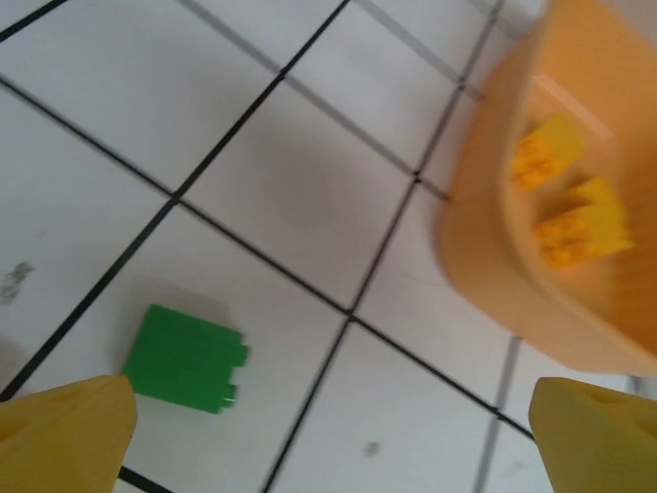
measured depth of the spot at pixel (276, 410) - 17.3 centimetres
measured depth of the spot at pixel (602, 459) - 7.1 centimetres
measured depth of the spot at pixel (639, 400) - 7.7 centimetres
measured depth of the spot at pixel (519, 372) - 23.2 centimetres
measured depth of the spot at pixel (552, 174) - 25.9 centimetres
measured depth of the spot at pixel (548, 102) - 32.4 centimetres
